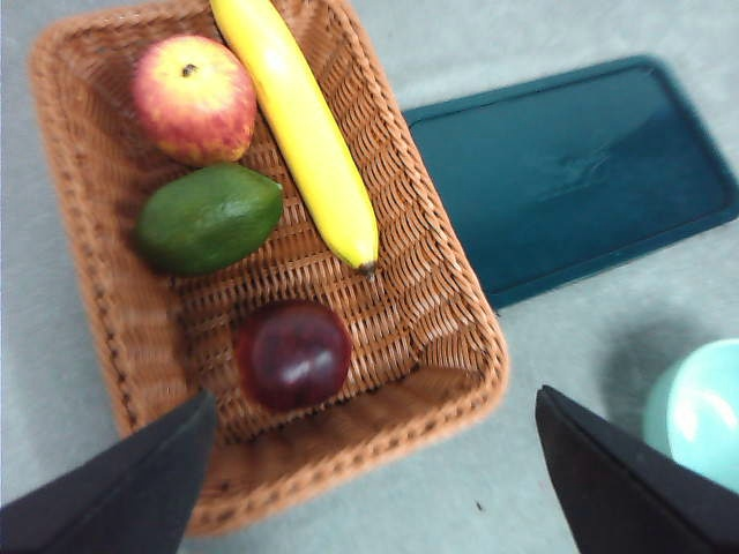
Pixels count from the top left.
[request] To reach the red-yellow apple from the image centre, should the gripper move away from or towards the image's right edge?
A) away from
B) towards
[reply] A)
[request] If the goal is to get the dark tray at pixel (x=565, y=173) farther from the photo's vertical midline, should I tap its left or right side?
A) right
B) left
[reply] B)
